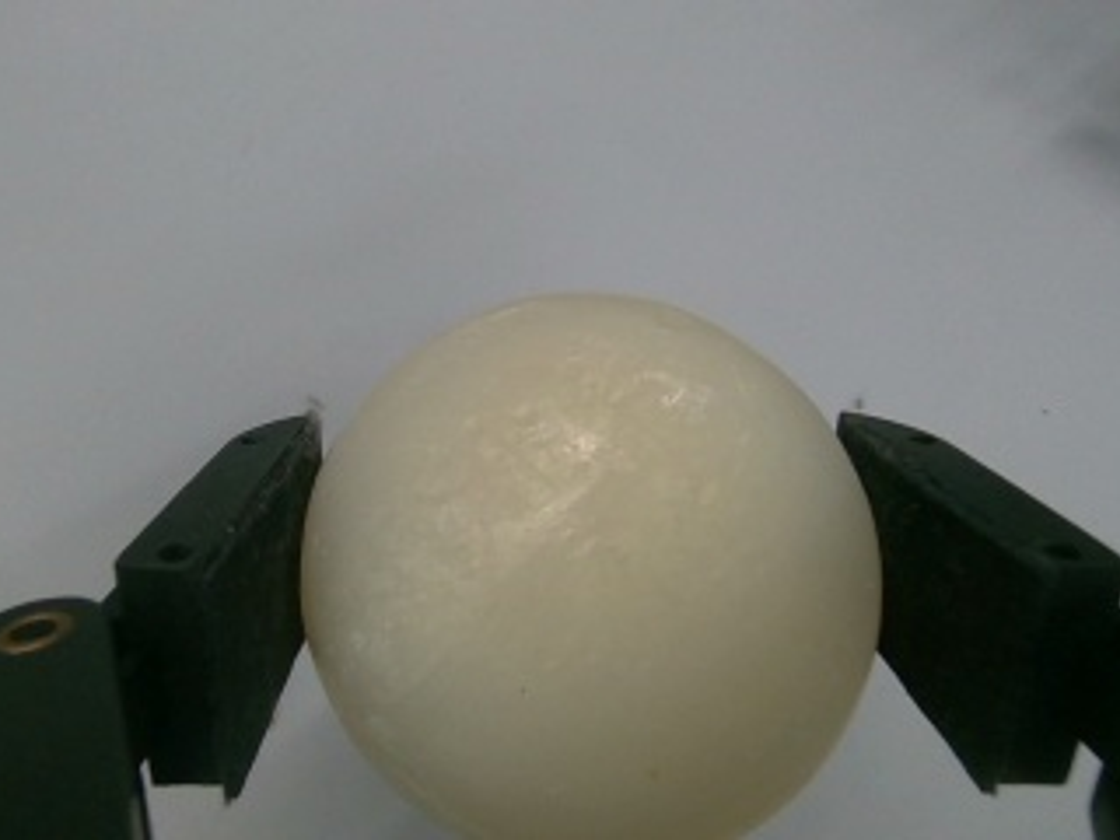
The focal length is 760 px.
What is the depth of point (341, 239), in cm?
20.4
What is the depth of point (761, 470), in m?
0.078
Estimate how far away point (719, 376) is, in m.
0.083
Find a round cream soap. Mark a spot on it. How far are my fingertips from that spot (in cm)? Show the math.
Where the fingertips would meet: pixel (562, 470), depth ≈ 11.4 cm
Round cream soap: pixel (593, 554), depth ≈ 7.3 cm
Forward = object depth - fingertip depth = 7.3 - 11.4 = -4.1 cm
Right of the fingertips ≈ 0.0 cm
Down from the fingertips ≈ 0.5 cm
Total distance = √(forward² + right² + down²) = √((-4.1)² + 0.0² + 0.5²) = 4.1 cm
